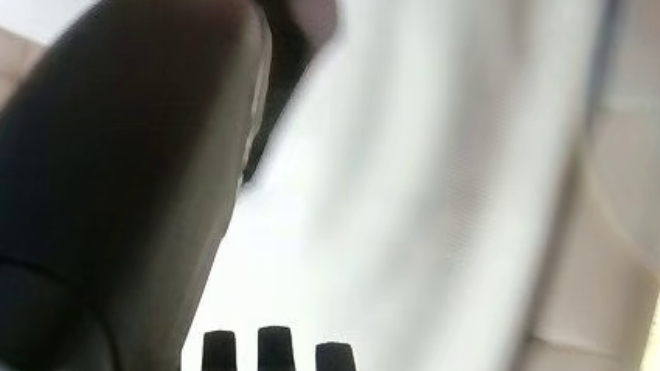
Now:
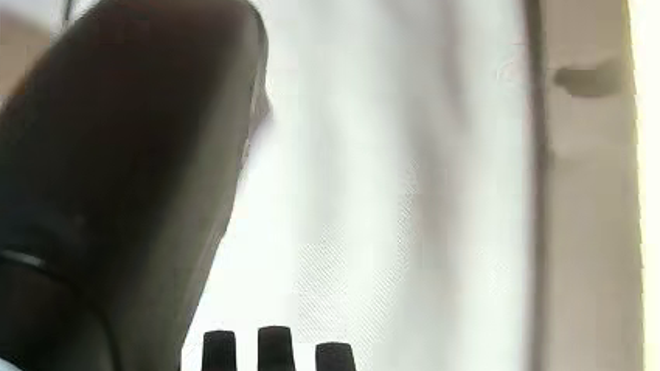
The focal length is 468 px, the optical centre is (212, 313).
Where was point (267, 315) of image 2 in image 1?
[300, 219]
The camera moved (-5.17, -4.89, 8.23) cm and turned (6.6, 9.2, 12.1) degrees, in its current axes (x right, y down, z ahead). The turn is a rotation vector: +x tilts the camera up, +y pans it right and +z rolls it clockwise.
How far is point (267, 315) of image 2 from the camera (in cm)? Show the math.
Match in image 1: (300, 219)
Lens distortion: small
Without the rotation = (300, 219) rotated by (-6.6, -9.2, -12.1) degrees = (208, 267)
Parallax in x = 208 − 267 = -59 px
Pixels from centre = 208 − 212 = -4 px
Depth = (focal length × move right − pixels from centre × move ahead) ÷ parallax = (468 × (-5.17) − (-4) × 8.23) ÷ (-59) = (-2419.56 − (-32.92)) ÷ (-59) = -2386.64 ÷ (-59) = 40.5 cm
